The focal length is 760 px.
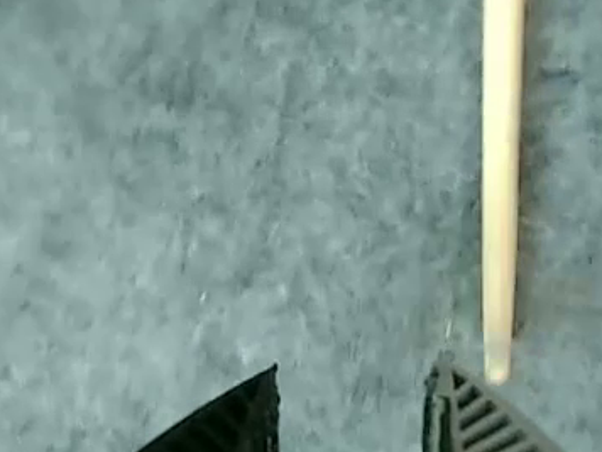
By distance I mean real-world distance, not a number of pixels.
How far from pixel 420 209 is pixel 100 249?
5.4cm

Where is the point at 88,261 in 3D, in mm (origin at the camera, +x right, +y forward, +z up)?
(-36, 130, -6)

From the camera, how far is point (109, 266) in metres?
0.13

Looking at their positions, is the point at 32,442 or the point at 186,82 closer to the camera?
the point at 186,82

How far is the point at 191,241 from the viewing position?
12.9 cm

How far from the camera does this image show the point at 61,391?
138 mm

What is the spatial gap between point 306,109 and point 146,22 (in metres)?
0.03

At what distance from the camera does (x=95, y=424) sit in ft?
0.46

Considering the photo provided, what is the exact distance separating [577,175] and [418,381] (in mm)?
46

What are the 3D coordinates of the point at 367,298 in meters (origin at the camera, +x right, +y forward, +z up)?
(0.012, 0.133, -0.013)

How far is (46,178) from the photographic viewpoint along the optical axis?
12.5cm

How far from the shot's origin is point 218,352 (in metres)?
0.14

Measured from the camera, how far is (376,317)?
0.13 meters

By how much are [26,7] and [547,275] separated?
0.310 ft

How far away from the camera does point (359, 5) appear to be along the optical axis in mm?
116

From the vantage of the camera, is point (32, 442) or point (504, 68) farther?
point (32, 442)

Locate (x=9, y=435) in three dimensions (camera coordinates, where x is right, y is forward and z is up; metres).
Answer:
(-0.054, 0.142, -0.039)

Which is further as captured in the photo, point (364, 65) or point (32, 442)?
point (32, 442)

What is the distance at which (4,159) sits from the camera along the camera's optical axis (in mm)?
124
